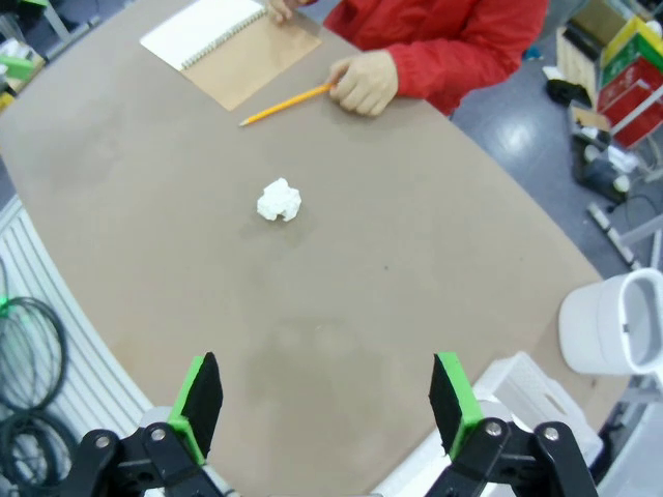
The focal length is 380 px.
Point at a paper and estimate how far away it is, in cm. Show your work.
Pixel: (280, 201)
Edge pixels: (264, 190), (296, 215)
Size in pixels = sqrt((296 - 264)**2 + (215 - 190)**2) = 41 px
Real size ~ 5.2 cm
Depth = focal length * real size / size in pixels = 380 * 5.2 / 41 = 48.2 cm
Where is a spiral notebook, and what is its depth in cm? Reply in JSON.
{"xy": [222, 44], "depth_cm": 56.4}
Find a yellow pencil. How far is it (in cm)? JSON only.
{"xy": [323, 88], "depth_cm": 53.6}
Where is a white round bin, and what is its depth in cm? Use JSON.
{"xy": [611, 318], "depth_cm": 36.6}
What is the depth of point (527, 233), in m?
0.51
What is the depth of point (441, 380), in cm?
11.9
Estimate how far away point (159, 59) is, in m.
0.55
